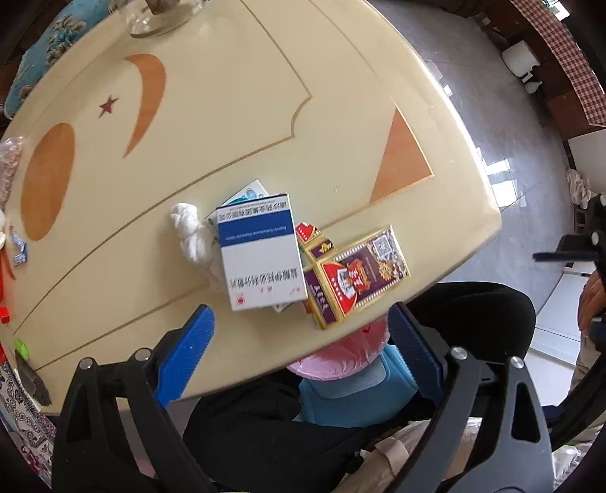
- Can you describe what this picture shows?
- A gripper with blue pads reaches toward a cream table holding a blue and white medicine box, a colourful purple and red packet and a crumpled white tissue, with a person's dark-clothed legs below.
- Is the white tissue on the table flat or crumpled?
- It is crumpled up.
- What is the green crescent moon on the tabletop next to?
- The crescent is orange-brown, beside a small star.
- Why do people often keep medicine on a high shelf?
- To keep it away from children.
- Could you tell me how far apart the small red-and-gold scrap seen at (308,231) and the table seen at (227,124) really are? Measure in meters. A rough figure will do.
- 0.15m
